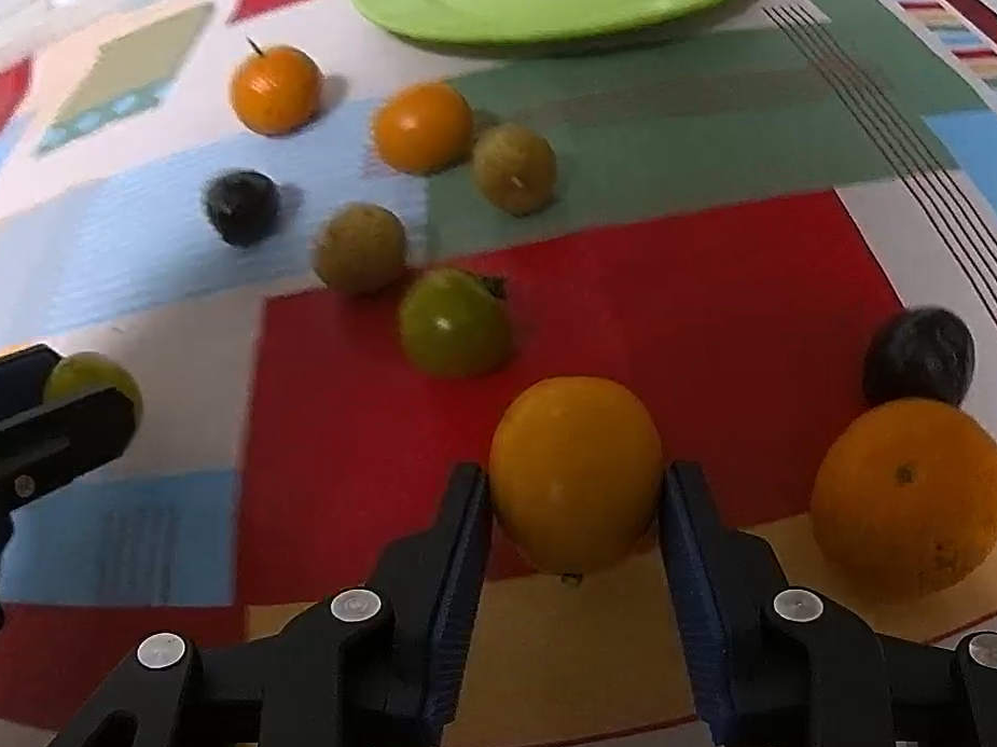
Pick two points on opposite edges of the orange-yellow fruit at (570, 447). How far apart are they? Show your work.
Real span: about 3.4 cm
Endpoints: (553, 377), (602, 570)
Apparent span = sqrt((602 - 553)^2 + (570 - 377)^2) = 199 px
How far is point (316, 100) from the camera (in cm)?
25.2
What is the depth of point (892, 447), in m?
0.112
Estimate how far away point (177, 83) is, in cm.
31.1
